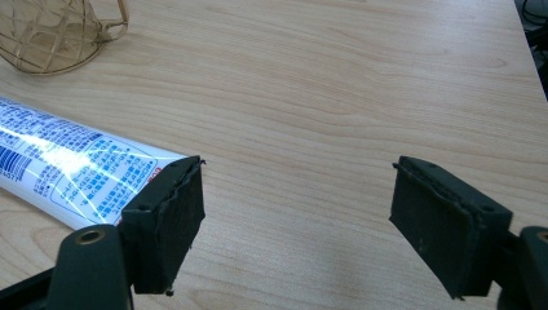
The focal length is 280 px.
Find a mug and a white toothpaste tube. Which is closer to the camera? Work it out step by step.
Mug: pixel (53, 35), depth ≈ 19.3 cm
White toothpaste tube: pixel (76, 169), depth ≈ 13.5 cm
Depths: 13.5 < 19.3
Closer: white toothpaste tube
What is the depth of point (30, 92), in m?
0.198
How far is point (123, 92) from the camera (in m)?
0.198
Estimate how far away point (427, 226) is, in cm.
7.9
